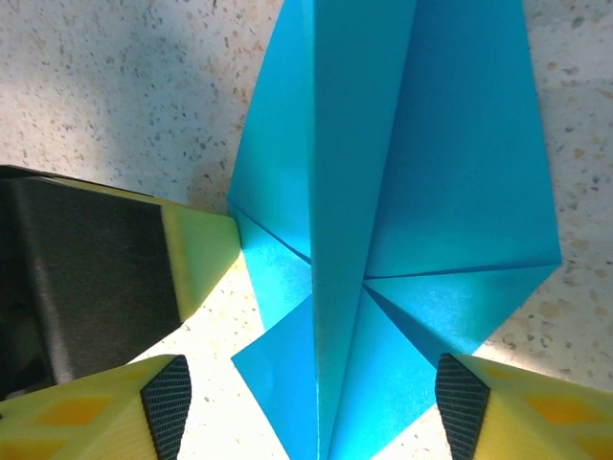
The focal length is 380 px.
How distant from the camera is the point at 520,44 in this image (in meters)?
0.08

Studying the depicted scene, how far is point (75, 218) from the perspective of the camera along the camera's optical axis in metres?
0.09

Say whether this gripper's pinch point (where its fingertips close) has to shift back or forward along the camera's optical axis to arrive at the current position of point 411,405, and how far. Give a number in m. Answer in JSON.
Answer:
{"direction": "forward", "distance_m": 0.021}

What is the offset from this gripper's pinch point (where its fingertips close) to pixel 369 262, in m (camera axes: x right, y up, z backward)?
(0.017, 0.026, -0.020)

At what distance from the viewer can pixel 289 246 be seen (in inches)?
5.15

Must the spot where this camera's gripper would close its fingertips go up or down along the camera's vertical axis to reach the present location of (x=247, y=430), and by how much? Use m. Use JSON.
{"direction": "down", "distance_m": 0.055}

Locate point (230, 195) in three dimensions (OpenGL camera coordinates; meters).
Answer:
(-0.030, 0.015, -0.144)

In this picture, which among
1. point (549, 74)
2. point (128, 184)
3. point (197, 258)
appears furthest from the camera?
point (128, 184)

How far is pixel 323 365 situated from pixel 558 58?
0.325 feet

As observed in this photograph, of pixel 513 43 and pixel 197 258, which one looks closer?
pixel 513 43

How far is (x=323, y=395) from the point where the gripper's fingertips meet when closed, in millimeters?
30

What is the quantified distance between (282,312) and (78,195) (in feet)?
0.26

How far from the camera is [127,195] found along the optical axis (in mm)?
110

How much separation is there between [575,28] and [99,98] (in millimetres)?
190

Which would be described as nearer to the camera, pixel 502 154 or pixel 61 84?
pixel 502 154

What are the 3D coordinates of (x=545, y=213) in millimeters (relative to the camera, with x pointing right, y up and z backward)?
(56, 5, -88)

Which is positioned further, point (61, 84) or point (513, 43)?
point (61, 84)

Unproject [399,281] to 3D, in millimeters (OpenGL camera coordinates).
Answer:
(27, -14, -110)

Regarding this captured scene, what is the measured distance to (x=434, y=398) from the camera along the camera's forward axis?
0.11 m

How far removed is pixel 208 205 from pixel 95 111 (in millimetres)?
88

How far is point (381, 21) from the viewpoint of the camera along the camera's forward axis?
0.282 feet

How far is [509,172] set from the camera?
3.54 inches

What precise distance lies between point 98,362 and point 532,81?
129mm

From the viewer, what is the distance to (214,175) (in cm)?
14.8

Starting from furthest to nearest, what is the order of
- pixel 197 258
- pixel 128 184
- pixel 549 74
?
pixel 128 184
pixel 197 258
pixel 549 74

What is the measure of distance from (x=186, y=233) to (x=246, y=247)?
0.04m

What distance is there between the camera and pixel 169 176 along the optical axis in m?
0.16
